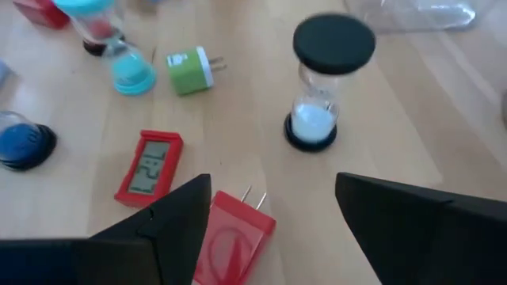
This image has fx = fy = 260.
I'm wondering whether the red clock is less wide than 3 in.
yep
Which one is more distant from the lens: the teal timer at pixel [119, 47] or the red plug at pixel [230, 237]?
teal timer
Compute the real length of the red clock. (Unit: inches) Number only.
2.5
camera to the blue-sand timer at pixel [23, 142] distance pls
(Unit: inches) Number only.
8.4
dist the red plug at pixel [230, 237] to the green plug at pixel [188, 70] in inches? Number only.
5.9
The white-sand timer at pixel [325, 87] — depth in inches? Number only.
6.4
